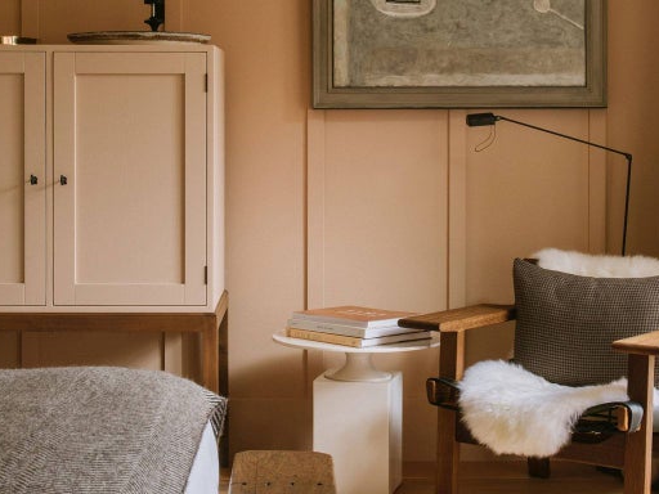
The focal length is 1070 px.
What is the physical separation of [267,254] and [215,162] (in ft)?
1.73

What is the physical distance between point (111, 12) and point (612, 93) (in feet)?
5.45

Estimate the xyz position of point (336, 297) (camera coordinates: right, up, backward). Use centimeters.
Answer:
(2, -17, -359)

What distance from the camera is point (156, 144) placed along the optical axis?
309 cm

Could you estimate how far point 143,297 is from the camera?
3.13 metres

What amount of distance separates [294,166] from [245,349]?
0.63 metres

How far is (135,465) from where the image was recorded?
4.34 ft

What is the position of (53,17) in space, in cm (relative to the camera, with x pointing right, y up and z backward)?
(-90, 75, -353)

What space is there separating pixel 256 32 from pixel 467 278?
1.07 meters

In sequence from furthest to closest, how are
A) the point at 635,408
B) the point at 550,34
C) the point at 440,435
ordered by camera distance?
1. the point at 550,34
2. the point at 440,435
3. the point at 635,408

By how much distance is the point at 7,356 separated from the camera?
3.62 m

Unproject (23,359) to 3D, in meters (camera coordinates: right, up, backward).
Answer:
(-1.02, -0.38, -3.62)

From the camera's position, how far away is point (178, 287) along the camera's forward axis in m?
3.12

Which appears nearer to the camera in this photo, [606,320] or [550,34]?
[606,320]

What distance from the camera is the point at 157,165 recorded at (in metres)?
3.10

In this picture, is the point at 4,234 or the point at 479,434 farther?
the point at 4,234

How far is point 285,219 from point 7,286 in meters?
0.93

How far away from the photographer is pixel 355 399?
310 centimetres

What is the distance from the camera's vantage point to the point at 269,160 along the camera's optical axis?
3.55m

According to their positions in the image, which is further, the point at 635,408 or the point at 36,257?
the point at 36,257

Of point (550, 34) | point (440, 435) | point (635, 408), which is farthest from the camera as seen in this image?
point (550, 34)

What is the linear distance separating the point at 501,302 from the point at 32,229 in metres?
1.51

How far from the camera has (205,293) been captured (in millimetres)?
3133
